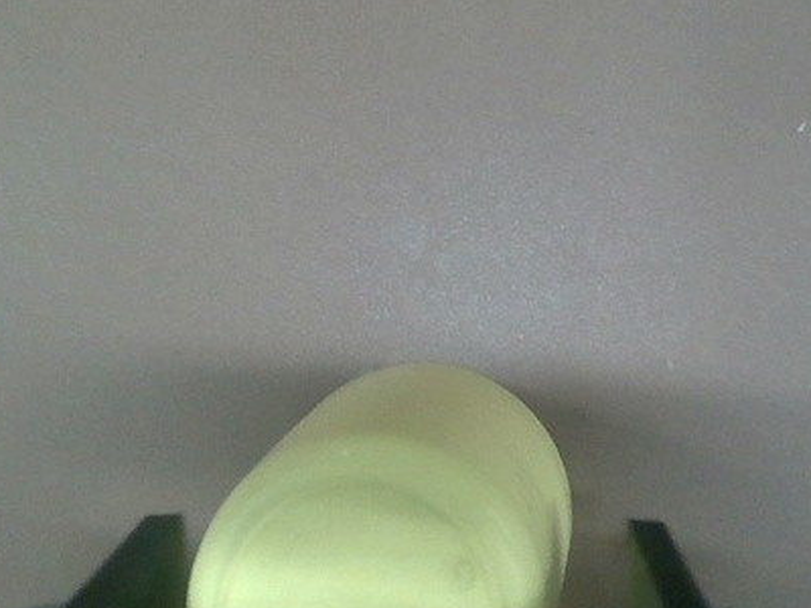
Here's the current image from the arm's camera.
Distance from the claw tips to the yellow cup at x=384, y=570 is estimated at 1.9 inches.
